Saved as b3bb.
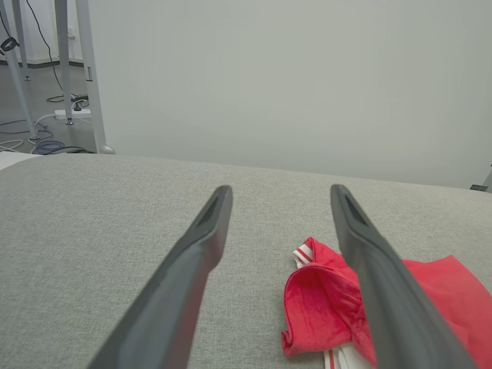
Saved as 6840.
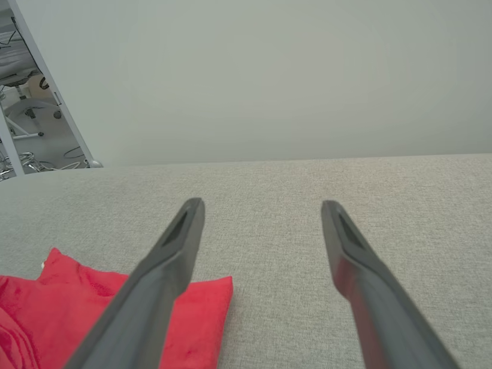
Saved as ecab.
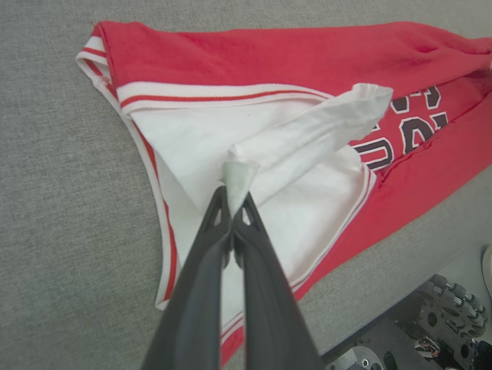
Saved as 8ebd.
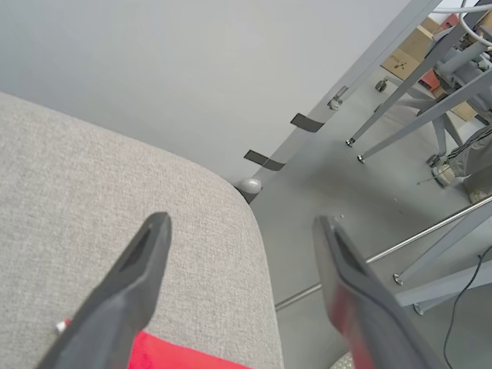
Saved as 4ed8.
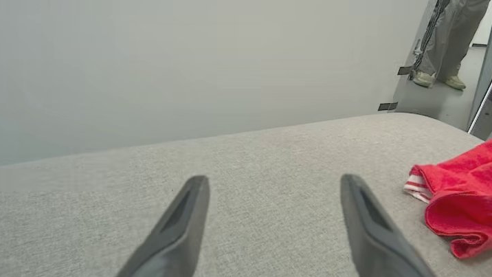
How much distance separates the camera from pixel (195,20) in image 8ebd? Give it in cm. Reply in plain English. The depth is 41 centimetres.
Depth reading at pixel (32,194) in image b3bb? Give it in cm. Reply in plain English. I'd say 35 centimetres.
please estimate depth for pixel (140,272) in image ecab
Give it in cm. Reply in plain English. 14 centimetres from the camera.
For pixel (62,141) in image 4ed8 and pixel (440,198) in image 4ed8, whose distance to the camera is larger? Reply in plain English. Pixel (62,141) in image 4ed8 is deeper.
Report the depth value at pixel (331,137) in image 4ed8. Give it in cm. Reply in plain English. The camera is 45 centimetres from pixel (331,137) in image 4ed8.
